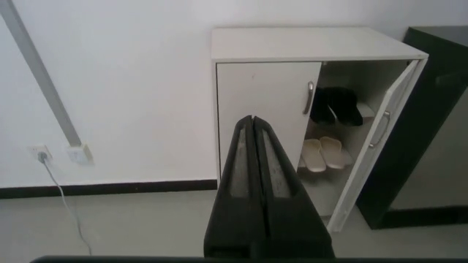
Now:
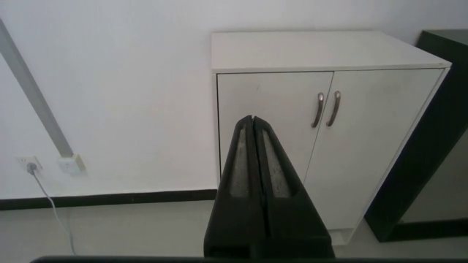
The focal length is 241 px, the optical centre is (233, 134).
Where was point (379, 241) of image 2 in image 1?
[371, 228]
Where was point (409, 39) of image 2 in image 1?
[398, 35]
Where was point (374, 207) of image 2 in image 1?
[367, 195]
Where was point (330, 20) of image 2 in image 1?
[322, 17]
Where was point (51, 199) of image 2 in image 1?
[60, 187]
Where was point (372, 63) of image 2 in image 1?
[357, 54]
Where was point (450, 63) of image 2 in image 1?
[427, 55]
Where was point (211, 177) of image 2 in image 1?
[211, 167]
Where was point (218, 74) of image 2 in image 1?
[217, 64]
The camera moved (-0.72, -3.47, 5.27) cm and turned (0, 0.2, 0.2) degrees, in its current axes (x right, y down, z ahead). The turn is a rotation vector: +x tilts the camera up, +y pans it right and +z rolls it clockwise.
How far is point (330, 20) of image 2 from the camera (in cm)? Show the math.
In image 1: (322, 17)
Lens distortion: small
Without the rotation = (322, 17) rotated by (0, -0.2, -0.2) degrees = (321, 17)
Shift in x = 321 - 330 = -9 px, too small to triangulate
Estimated depth ≈ 68.5 cm
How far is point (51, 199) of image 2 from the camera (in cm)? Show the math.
In image 1: (60, 187)
Lens distortion: small
Without the rotation = (60, 187) rotated by (0, -0.2, -0.2) degrees = (59, 188)
Shift in y = 188 - 199 = -11 px
Pixels from centre = 188 - 134 = 54 px
Depth = (focal length × move down - pixels from centre × move ahead) / shift = (241 × (-3.47) - 54 × 5.27) / (-11) = (-836.27 - 284.58) / (-11) = -1120.85 / (-11) = 101.9 cm
